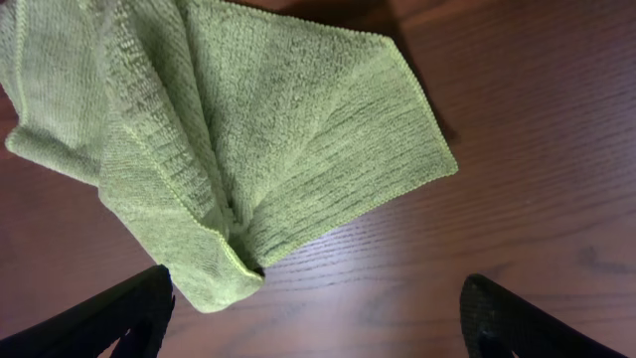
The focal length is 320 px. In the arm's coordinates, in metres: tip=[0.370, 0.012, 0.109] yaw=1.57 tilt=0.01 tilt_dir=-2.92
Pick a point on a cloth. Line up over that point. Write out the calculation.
Cloth: pixel (237, 115)
Spot straight below the gripper: (316, 155)
Gap right in the image ≈ -0.046 m
Gap up in the image ≈ 0.027 m
Image right, in the arm's axes = (cos(yaw), sin(yaw)) = (cos(1.57), sin(1.57)) = (0.001, 1.000)
Image up, in the arm's axes = (-sin(yaw), cos(yaw)) = (-1.000, 0.001)
Move = gap right · image right + gap up · image up = -0.046 · (0.001, 1.000) + 0.027 · (-1.000, 0.001) = (-0.027, -0.046) m
New position = tip + move = (0.370, 0.012) + (-0.027, -0.046) = (0.343, -0.034) m
Length of the move = √((-0.027)² + (-0.046)²) = 0.053 m
Lined up before the move (within 0.02 m)? 0.053 ≥ 0.02, so no
